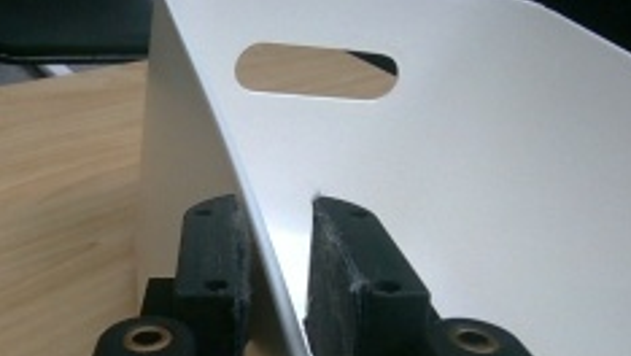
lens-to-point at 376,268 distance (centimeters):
8.3
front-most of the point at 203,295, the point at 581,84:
point at 203,295
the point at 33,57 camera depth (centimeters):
90.7
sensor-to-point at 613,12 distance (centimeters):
73.0
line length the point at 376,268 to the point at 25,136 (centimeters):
34.6
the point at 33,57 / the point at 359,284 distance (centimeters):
97.1
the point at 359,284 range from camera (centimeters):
7.8
